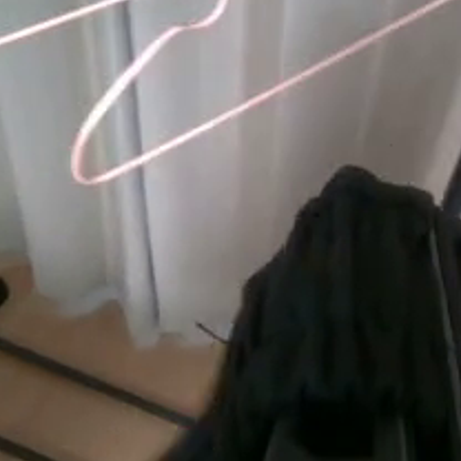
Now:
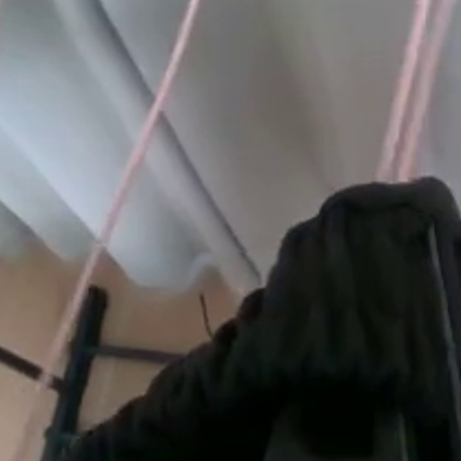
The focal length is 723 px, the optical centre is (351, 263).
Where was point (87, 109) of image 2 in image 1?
[76, 90]
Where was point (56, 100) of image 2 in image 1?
[55, 70]
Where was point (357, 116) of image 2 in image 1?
[302, 160]
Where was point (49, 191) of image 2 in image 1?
[5, 163]
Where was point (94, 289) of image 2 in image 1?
out of view
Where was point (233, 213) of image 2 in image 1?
[165, 229]
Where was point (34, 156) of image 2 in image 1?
[13, 112]
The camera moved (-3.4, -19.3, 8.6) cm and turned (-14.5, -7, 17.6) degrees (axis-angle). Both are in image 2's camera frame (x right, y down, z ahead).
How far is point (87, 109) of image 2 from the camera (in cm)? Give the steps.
Same point in image 1: (76, 90)
Lens distortion: small
Corrected for the turn = (76, 90) rotated by (14.5, 7, -17.6) degrees = (86, -19)
Disparity in y = -19 − 109 = -128 px
Pixels from centre = -19 − 263 = -282 px
Depth = (focal length × move down − pixels from centre × move ahead) ÷ disparity = (723 × (-19.3) − (-282) × 8.6) ÷ (-128) = (-13953.9 − (-2425.2)) ÷ (-128) = -11528.7 ÷ (-128) = 90.1 cm
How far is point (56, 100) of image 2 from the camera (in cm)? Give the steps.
Same point in image 1: (55, 70)
Lens distortion: small
Corrected for the turn = (55, 70) rotated by (14.5, 7, -17.6) degrees = (58, -33)
Disparity in y = -33 − 100 = -133 px
Pixels from centre = -33 − 263 = -296 px
Depth = (focal length × move down − pixels from centre × move ahead) ÷ disparity = (723 × (-19.3) − (-296) × 8.6) ÷ (-133) = (-13953.9 − (-2545.6)) ÷ (-133) = -11408.3 ÷ (-133) = 85.8 cm
